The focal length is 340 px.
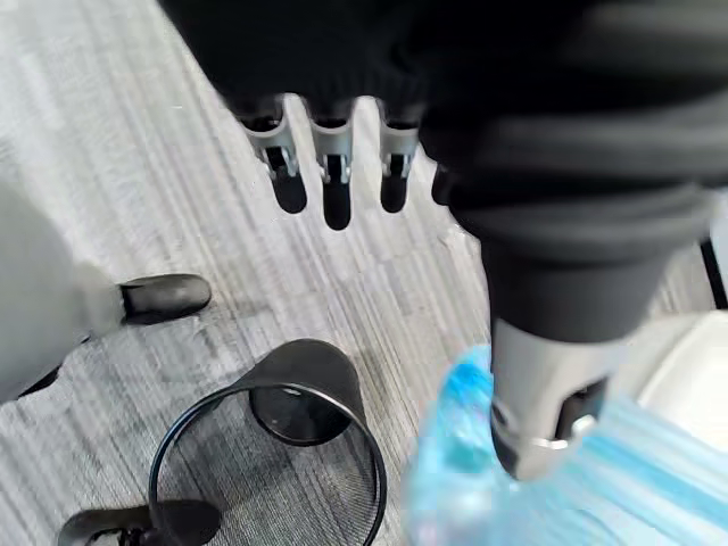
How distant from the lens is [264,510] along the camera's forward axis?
515 millimetres

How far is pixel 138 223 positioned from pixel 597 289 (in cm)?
58.5

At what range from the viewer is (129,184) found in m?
0.494

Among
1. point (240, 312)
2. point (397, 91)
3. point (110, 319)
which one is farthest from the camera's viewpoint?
point (240, 312)

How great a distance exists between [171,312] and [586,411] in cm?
52.2

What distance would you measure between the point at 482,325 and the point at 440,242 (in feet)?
0.686

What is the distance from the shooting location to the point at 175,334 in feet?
1.658

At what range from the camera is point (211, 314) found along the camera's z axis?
52.5cm

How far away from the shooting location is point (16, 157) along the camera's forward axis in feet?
1.456

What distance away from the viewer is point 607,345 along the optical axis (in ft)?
0.225

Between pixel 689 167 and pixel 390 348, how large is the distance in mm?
611

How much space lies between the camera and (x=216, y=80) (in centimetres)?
6.4

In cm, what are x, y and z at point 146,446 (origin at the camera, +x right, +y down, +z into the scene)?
(-31.9, 23.1, 47.6)

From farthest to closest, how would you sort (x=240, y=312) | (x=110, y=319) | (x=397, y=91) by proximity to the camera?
(x=240, y=312), (x=110, y=319), (x=397, y=91)

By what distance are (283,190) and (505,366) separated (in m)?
0.123

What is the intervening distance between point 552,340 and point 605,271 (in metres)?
0.017

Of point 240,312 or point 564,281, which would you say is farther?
point 240,312

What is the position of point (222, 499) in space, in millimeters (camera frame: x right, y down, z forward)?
(-220, 316, 493)

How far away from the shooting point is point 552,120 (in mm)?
49

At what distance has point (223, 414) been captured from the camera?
513 mm

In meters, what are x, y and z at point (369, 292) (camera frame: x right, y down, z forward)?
(-0.010, 0.021, 0.635)

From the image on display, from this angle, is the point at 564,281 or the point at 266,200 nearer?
the point at 564,281

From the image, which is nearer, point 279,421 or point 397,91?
point 397,91
